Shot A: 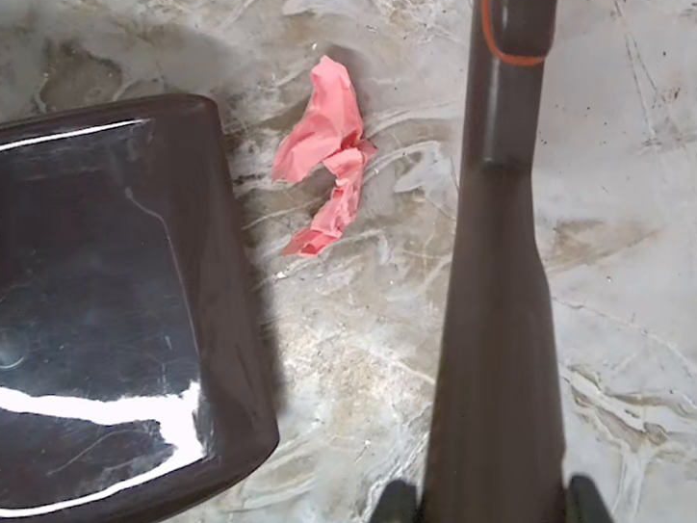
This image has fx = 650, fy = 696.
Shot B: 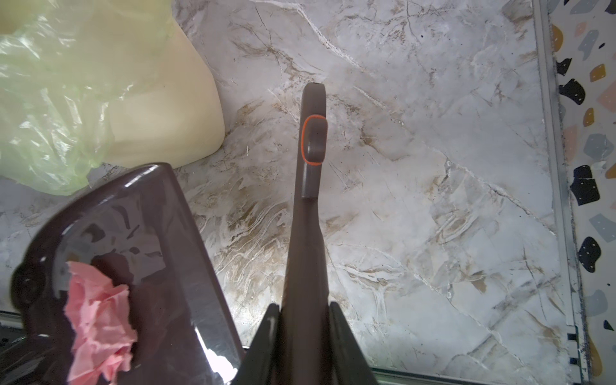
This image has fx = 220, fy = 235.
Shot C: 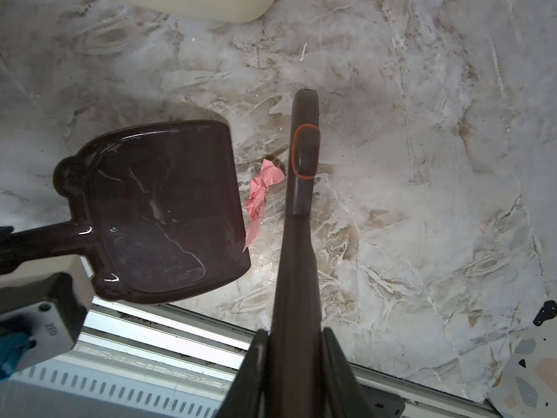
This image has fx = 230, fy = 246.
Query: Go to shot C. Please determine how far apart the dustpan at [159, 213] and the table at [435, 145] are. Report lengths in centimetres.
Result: about 31.7 centimetres
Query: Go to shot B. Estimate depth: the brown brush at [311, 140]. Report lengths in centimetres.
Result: about 13.9 centimetres
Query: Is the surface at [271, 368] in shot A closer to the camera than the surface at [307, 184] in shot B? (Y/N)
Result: N
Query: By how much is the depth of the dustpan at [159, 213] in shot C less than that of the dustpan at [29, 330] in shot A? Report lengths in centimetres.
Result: 6.5 centimetres
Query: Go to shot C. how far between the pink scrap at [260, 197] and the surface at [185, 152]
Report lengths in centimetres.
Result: about 9.1 centimetres
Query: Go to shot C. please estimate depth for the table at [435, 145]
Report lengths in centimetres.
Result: about 27.6 centimetres
